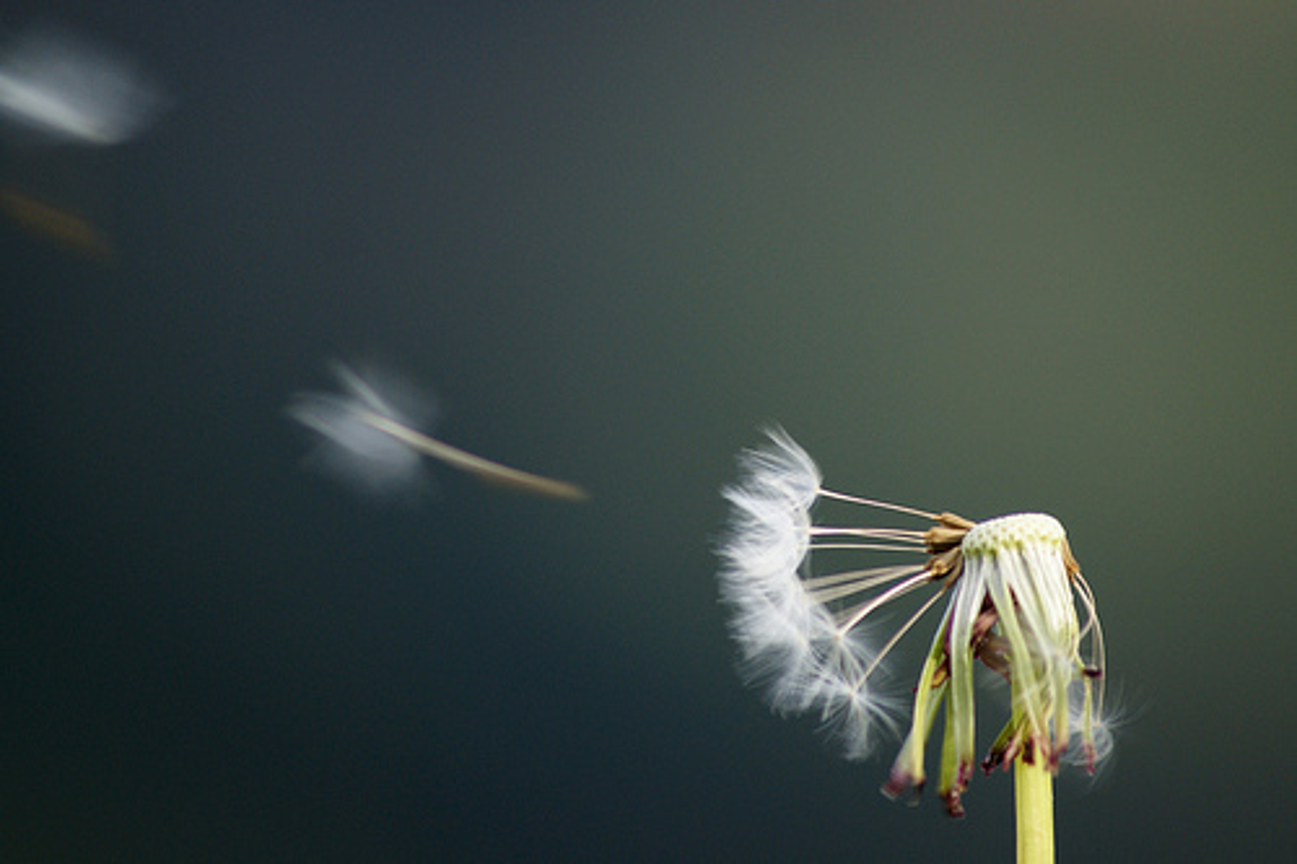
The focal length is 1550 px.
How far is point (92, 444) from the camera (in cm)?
11.8
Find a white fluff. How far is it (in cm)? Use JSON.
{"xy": [787, 605], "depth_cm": 9.8}
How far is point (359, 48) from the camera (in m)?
0.127
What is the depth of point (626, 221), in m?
0.131
